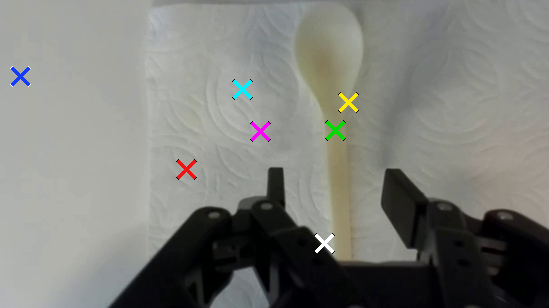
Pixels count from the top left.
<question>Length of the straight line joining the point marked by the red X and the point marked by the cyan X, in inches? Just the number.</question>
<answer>2.2</answer>
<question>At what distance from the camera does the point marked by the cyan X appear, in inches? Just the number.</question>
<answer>7.3</answer>
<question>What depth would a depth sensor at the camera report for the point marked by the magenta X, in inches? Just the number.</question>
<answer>7.3</answer>
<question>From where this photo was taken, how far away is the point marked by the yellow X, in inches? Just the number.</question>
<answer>7.2</answer>
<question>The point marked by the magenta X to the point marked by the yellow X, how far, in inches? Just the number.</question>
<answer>2.0</answer>
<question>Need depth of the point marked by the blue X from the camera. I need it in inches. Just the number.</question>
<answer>7.7</answer>
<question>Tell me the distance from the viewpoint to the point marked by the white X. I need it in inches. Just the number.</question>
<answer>7.4</answer>
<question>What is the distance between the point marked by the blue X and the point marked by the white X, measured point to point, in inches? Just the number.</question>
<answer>7.9</answer>
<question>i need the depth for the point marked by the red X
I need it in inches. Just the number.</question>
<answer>7.5</answer>
